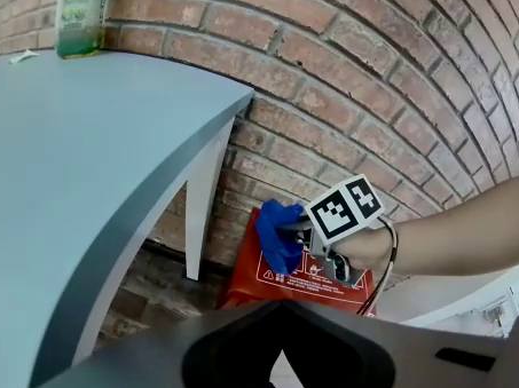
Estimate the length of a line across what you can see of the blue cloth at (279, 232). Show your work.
Real span: about 14.7 cm
Edges: (279, 203), (279, 274)
Span in pixels = 274 - 203 = 71 px
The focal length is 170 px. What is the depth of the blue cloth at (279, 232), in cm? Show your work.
Distance from the camera = focal length * real span / span in pixels = 170 * 14.7 / 71 = 35.2 cm
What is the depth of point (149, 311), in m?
0.564
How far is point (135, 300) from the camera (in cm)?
55.7
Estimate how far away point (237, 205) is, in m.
0.455
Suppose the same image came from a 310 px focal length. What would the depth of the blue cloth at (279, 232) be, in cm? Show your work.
Distance from the camera = focal length * real span / span in pixels = 310 * 14.7 / 71 = 64.2 cm
